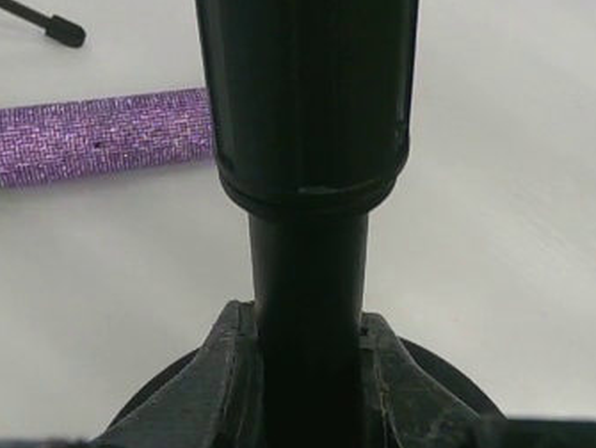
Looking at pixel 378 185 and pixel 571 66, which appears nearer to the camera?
pixel 378 185

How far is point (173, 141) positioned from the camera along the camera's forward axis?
0.374 meters

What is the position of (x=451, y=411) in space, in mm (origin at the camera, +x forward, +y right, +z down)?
(88, 20, 24)

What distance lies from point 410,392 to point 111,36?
1.265ft

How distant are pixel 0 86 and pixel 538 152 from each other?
1.059ft

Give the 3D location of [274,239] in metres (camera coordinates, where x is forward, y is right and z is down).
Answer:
(0.096, -0.003, 0.002)

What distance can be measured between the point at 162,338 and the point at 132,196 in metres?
0.083

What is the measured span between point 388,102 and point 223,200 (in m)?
0.313

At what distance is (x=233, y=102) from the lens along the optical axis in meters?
0.083

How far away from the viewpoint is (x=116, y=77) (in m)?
0.419

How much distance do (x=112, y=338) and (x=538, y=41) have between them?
33.4 cm

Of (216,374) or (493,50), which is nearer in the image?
(216,374)

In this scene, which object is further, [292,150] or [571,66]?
[571,66]

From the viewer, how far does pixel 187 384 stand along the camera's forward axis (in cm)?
9.9

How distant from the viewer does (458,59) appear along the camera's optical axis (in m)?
0.454

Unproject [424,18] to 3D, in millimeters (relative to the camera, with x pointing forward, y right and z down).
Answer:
(467, 85, -137)

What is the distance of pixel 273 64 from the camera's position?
0.077 metres

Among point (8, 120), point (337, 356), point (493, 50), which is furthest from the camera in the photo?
point (493, 50)

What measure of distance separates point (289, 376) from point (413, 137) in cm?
32.9

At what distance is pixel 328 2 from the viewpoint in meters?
0.072

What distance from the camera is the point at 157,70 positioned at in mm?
424

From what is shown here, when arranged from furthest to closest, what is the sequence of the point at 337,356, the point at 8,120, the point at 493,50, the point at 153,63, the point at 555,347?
the point at 493,50 > the point at 153,63 > the point at 555,347 > the point at 8,120 > the point at 337,356

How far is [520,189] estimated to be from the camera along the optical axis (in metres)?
0.417
